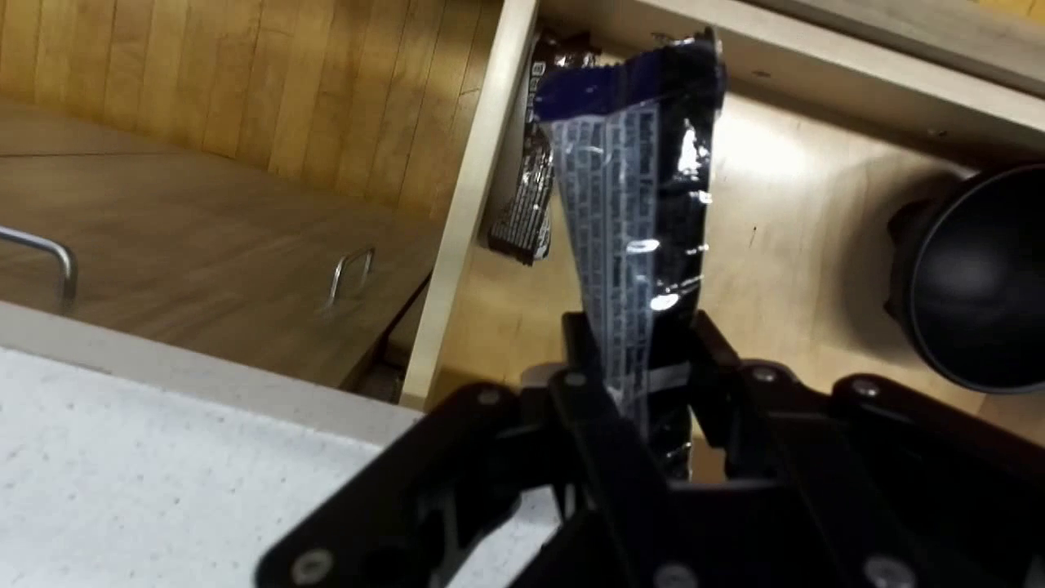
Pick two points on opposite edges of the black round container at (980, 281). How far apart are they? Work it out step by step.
Real size ≈ 10.9 cm
Edge pixels: (967, 180), (967, 388)
Size in pixels = 388 - 180 = 208 px
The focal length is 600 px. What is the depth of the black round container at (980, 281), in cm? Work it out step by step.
Depth = focal length · real size / size in pixels = 600 · 10.9 / 208 = 31.4 cm
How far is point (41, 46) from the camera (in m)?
1.032
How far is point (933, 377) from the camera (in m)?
0.381
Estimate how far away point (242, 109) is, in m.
1.045
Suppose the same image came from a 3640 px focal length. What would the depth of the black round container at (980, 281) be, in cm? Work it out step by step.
Depth = focal length · real size / size in pixels = 3640 · 10.9 / 208 = 190.8 cm
